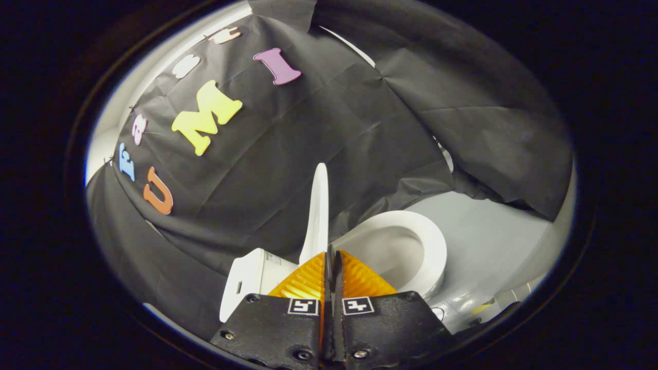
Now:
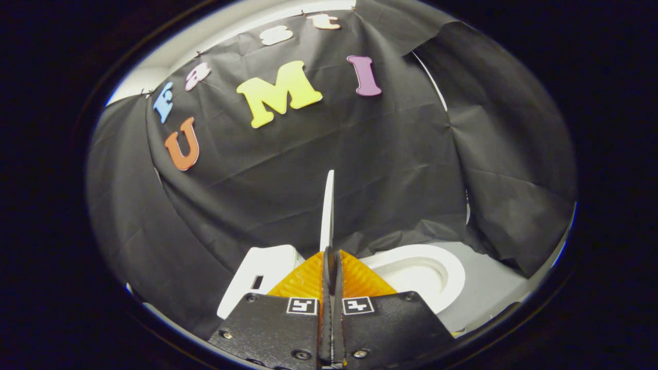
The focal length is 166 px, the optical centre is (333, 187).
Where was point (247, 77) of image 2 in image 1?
[176, 114]
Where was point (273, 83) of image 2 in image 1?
[197, 110]
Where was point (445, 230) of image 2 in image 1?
[430, 183]
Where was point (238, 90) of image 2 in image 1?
[173, 128]
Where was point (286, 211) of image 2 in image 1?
[264, 216]
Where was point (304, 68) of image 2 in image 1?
[217, 84]
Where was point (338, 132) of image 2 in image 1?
[271, 127]
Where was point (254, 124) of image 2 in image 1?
[198, 152]
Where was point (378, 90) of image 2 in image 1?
[297, 73]
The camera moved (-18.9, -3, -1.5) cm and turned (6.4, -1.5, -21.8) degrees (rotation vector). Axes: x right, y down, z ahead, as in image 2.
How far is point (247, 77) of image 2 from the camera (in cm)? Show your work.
In image 1: (176, 114)
Lens distortion: too large to triangulate
Depth: about 60.0 cm
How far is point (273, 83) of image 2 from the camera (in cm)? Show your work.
In image 1: (197, 110)
Lens distortion: too large to triangulate
Depth: about 64.4 cm
